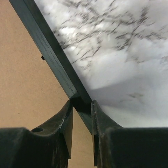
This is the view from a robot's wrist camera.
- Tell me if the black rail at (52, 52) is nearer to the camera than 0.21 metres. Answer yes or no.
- yes
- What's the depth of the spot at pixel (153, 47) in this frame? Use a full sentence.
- The camera's distance to the spot at pixel (153, 47) comes out to 0.110 metres.
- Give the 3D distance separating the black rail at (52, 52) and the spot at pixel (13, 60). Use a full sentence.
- Going straight from the black rail at (52, 52) to the spot at pixel (13, 60) covers 0.064 metres.
